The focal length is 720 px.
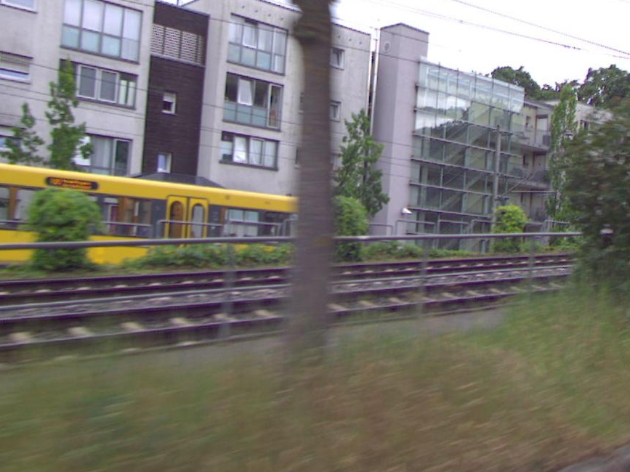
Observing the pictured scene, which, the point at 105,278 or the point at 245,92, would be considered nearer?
the point at 105,278

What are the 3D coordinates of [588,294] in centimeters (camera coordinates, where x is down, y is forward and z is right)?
(50, 631, 242)

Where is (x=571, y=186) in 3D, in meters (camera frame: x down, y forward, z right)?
(-0.50, 7.54, 2.72)

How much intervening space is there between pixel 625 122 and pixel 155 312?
20.0 feet

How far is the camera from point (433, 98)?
43.6 meters

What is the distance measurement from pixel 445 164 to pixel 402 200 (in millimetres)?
6231

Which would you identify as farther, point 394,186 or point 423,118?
point 423,118

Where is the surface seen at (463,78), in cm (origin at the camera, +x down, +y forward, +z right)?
(-974, 4552, 956)

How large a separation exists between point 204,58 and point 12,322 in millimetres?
27556

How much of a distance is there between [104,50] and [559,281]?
88.9 feet

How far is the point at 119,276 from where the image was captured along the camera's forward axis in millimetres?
12914

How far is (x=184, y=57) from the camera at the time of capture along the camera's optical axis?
36113 mm

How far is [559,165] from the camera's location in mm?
7410

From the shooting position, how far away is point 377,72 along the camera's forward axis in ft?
134

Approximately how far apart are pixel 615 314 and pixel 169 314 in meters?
5.77

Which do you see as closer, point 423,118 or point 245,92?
point 245,92

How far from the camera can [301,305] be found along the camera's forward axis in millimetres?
10669

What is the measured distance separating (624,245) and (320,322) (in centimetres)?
380

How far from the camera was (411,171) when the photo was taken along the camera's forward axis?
40654 millimetres

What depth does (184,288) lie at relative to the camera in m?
6.43

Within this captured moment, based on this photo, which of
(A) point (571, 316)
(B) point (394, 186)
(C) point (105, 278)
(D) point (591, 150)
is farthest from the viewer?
(B) point (394, 186)

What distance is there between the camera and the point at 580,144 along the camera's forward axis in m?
7.09

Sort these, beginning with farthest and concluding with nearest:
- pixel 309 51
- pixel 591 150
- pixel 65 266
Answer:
1. pixel 65 266
2. pixel 591 150
3. pixel 309 51
